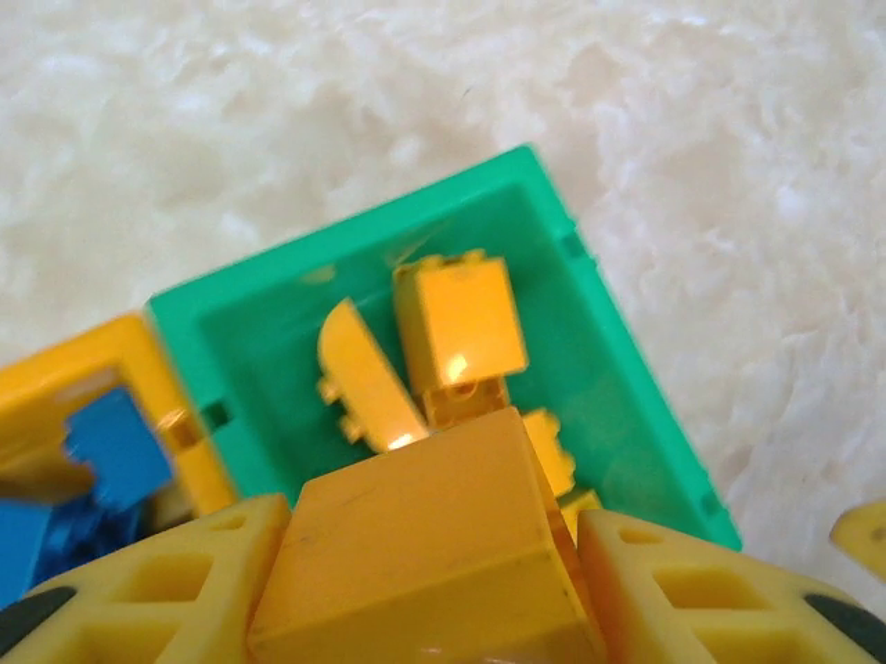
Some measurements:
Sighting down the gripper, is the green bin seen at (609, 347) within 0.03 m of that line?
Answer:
No.
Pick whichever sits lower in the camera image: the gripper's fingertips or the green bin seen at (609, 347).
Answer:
In the camera image, the gripper's fingertips appear lower than the green bin seen at (609, 347).
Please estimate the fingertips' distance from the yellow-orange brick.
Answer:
Distance from the claw tips to the yellow-orange brick is estimated at 0.02 m.
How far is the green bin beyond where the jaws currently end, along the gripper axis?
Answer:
The green bin lies ahead of the gripper tips, along the gripper axis, by 0.08 m.
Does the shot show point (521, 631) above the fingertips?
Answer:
No.
